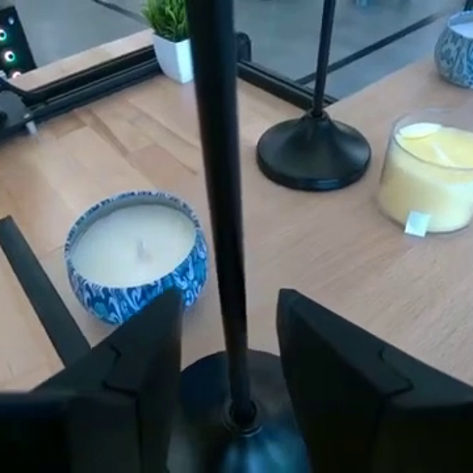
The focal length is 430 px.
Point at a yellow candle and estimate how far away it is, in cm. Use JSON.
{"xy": [439, 166], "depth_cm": 18.8}
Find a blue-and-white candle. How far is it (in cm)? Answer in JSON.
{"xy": [137, 250], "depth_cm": 18.2}
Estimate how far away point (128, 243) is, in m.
0.18
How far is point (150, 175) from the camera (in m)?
0.51
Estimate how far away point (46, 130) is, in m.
0.61
